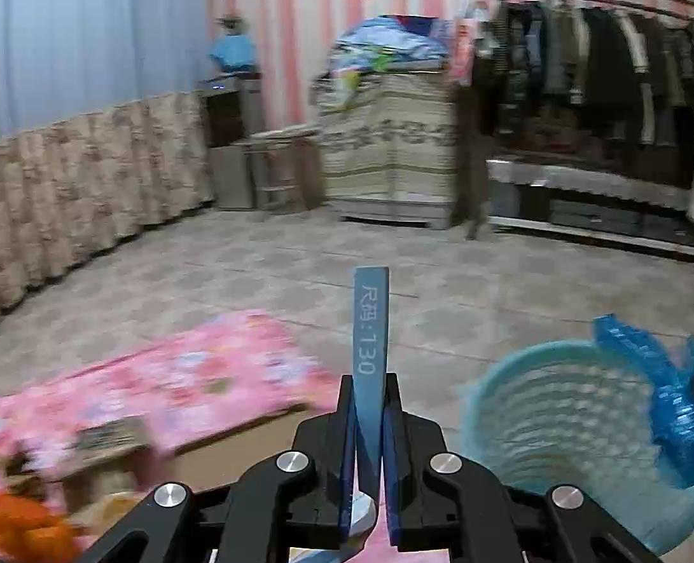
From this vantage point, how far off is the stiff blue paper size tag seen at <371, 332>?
0.10 m.

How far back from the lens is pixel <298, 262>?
1.87 m.

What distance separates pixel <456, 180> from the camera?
2.05 m.

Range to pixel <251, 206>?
2.80 m.

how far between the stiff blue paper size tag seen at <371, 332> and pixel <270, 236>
2.21 m.

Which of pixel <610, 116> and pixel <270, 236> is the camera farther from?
Pixel <270, 236>.

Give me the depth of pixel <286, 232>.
2.28 m.

